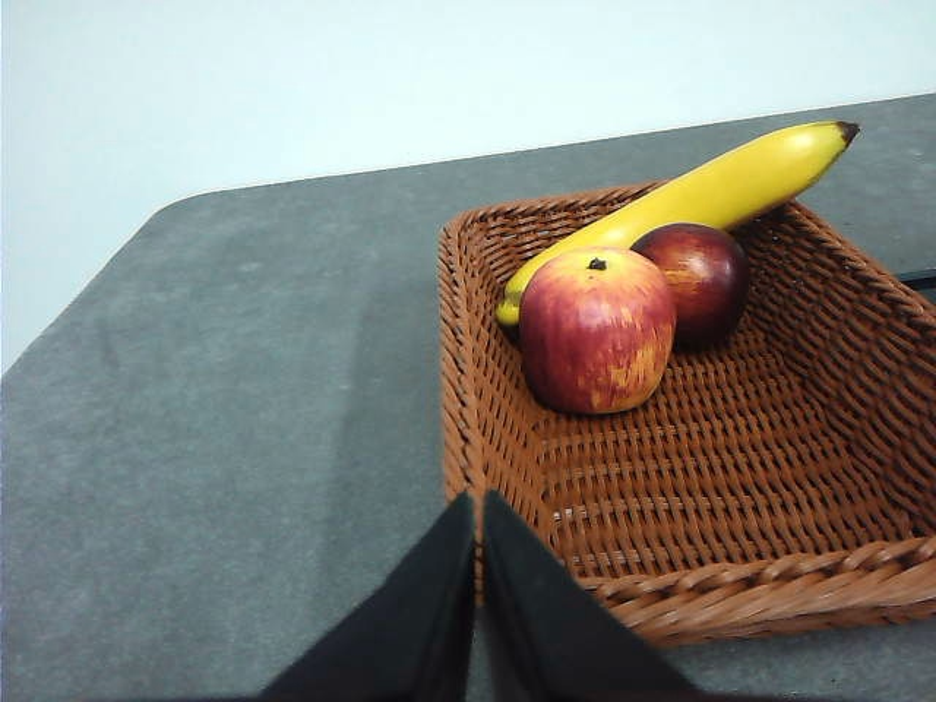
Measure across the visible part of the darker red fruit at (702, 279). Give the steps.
Physical size ≈ 5.7 cm
Opposite edges: (677, 225), (727, 330)
Size in pixels = sqrt((727 - 677)^2 + (330 - 225)^2) = 116 px
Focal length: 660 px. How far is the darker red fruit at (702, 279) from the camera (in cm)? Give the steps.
Distance from the camera = focal length * physical size / size in pixels = 660 * 5.7 / 116 = 32.4 cm
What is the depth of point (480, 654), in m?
0.22
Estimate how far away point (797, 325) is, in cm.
32.2
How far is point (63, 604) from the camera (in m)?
0.26
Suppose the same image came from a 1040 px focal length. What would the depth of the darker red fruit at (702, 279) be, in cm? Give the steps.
Distance from the camera = focal length * physical size / size in pixels = 1040 * 5.7 / 116 = 51.1 cm
